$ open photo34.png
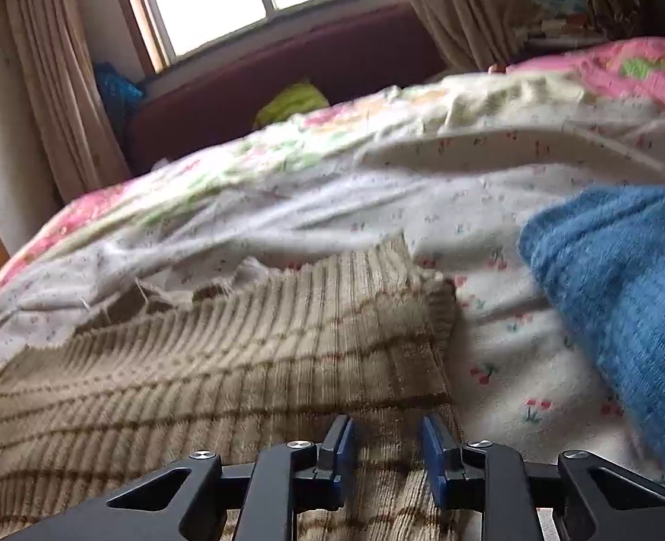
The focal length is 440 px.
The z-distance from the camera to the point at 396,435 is 15.2 cm.
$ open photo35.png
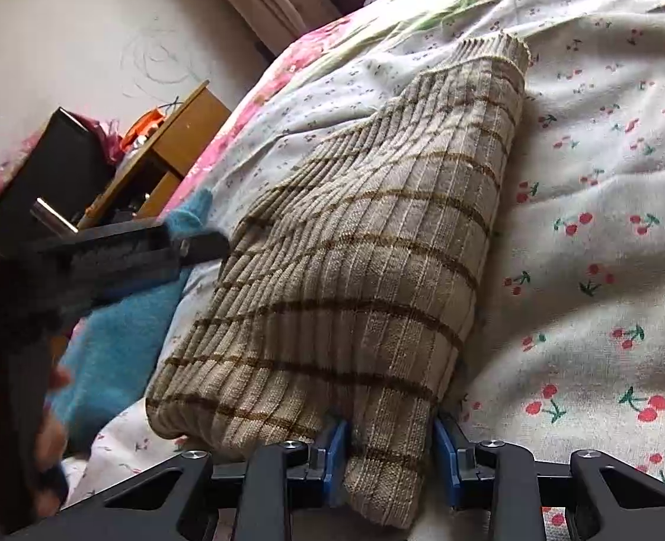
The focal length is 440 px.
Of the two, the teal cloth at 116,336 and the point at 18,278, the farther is the teal cloth at 116,336.
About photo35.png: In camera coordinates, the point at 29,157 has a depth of 139.6 cm.
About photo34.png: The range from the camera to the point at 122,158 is 216.4 cm.
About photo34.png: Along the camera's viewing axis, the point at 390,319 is 19.5 cm out.
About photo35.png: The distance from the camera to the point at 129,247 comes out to 16.9 cm.
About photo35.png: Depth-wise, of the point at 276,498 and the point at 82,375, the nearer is the point at 276,498.
